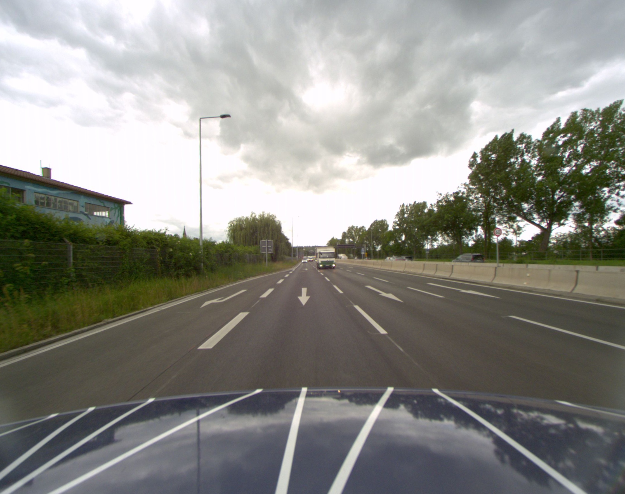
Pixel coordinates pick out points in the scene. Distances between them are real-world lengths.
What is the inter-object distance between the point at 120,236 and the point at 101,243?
1.11m

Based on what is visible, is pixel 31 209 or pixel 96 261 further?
pixel 96 261

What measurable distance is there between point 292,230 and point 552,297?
172 feet

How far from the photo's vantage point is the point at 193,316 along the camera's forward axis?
757 centimetres

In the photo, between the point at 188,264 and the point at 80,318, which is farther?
the point at 188,264

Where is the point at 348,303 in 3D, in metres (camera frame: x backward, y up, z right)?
(-9.07, -2.04, 1.26)

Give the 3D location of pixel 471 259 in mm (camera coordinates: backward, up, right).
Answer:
(-33328, -1625, 20382)

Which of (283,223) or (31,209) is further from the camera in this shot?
(283,223)

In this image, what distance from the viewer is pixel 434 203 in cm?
4833

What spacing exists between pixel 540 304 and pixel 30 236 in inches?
618

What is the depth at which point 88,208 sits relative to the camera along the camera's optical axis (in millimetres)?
30652

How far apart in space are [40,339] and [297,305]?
662 centimetres

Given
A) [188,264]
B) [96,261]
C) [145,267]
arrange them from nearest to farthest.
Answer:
[96,261] → [145,267] → [188,264]

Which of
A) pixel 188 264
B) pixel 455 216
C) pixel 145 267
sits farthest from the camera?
pixel 455 216

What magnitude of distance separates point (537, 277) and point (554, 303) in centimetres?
231

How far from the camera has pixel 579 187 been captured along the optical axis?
1209 inches

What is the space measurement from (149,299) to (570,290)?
14.7 metres

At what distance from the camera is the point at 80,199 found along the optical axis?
25.5m

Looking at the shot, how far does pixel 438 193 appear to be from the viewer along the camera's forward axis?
4522 centimetres

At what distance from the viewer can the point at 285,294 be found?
1163cm

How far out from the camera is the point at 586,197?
117 ft

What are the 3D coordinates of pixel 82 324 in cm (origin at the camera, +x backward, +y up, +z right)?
(-641, -203, -604)

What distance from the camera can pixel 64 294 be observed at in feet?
25.4
